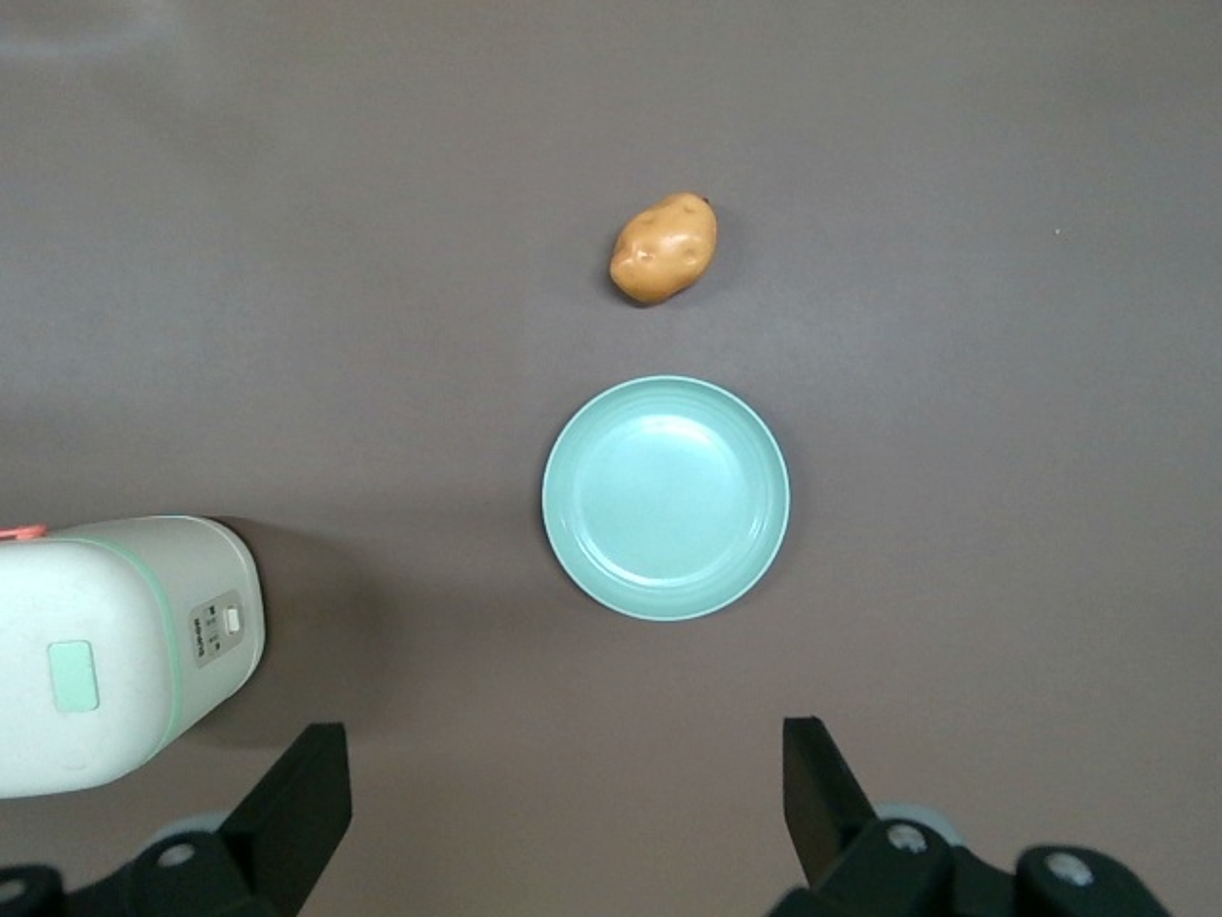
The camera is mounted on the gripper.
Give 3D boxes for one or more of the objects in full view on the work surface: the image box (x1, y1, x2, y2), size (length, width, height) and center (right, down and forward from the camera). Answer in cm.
1. turquoise plate: [542, 376, 789, 621]; [19.3, 19.1, 1.9]; [4.4, 3.3, 60.2] cm

